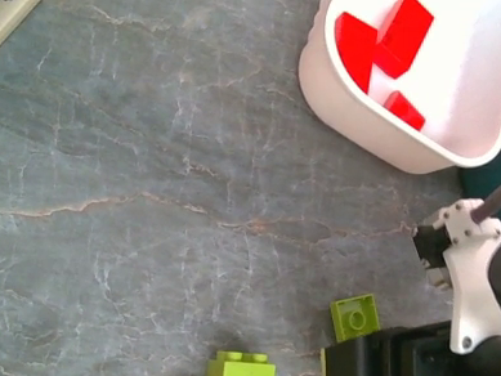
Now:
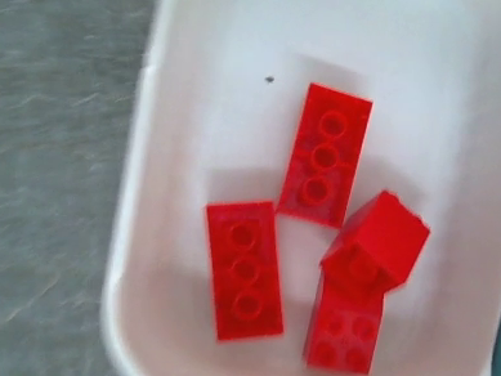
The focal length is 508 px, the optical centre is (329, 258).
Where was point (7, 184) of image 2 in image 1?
[235, 3]
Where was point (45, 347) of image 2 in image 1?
[247, 109]
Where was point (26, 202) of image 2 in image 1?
[245, 18]
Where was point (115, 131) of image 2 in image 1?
out of view
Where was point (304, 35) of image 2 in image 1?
out of view
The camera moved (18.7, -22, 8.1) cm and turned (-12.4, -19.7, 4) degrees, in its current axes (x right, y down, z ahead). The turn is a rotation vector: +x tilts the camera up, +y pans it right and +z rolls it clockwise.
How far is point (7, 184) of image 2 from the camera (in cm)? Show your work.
Same point in image 1: (235, 3)
Lens distortion: small
With the camera's turn undone = (235, 3) rotated by (12.4, 19.7, -4) degrees = (387, -148)
Disparity in x = 387 − 7 = 380 px
Pixels from centre = 387 − 329 = 58 px
Depth = (focal length × move right − pixels from centre × move ahead) / disparity = (508 × 18.7 − 58 × 8.1) / 380 = (9499.6 − 469.8) / 380 = 9029.8 / 380 = 23.8 cm
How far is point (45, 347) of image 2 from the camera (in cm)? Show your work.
Same point in image 1: (247, 109)
Lens distortion: small
With the camera's turn undone = (247, 109) rotated by (12.4, 19.7, -4) degrees = (409, -21)
Disparity in y = -21 − 347 = -368 px
Pixels from centre = -21 − 258 = -279 px
Depth = (focal length × move down − pixels from centre × move ahead) / disparity = (508 × (-22) − (-279) × 8.1) / (-368) = (-11176 − (-2259.9)) / (-368) = -8916.1 / (-368) = 24.2 cm
